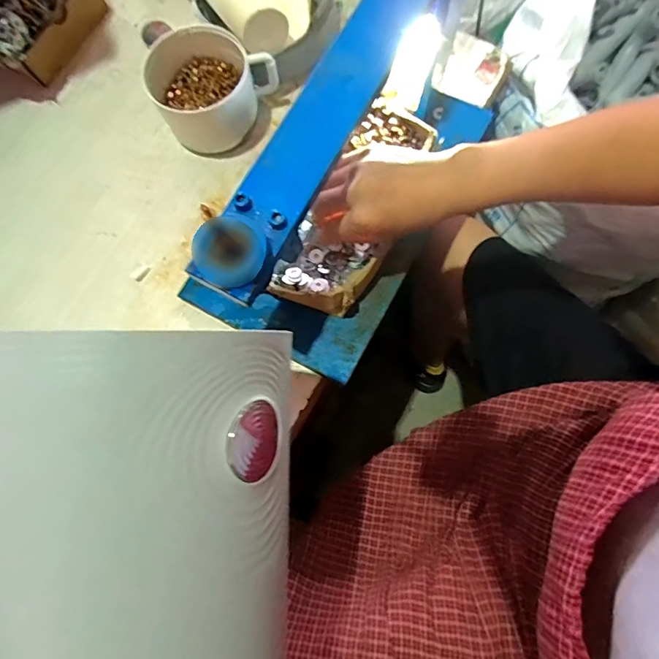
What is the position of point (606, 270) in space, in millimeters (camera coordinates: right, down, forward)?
(398, -85, 664)

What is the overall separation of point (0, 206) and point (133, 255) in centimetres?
18.8

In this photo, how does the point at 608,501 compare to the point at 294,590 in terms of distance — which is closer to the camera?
the point at 608,501

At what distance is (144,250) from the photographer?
520 mm

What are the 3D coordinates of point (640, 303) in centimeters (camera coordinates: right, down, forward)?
(53.9, -4.5, 80.1)

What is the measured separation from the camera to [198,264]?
0.307 m

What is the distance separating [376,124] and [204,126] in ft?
0.643

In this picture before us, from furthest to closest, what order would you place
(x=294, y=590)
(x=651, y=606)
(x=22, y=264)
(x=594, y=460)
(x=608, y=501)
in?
1. (x=22, y=264)
2. (x=294, y=590)
3. (x=594, y=460)
4. (x=608, y=501)
5. (x=651, y=606)

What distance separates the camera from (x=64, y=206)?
1.760 feet

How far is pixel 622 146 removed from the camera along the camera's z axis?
35.3cm

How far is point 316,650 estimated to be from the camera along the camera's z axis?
399mm

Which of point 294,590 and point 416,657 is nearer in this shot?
point 416,657

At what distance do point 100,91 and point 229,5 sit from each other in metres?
0.206

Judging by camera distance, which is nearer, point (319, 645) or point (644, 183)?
point (644, 183)

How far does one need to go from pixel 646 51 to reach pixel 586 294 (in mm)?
376

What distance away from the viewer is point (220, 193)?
53.0 centimetres

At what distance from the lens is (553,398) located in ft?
1.742

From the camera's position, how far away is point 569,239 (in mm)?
605

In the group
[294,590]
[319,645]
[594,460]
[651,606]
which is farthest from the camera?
[294,590]

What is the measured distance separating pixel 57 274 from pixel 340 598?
0.454 meters

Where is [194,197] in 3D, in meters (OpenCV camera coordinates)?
(-0.154, -0.151, 0.528)

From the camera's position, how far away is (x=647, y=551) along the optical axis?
0.850ft

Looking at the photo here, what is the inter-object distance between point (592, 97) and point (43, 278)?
0.737 m
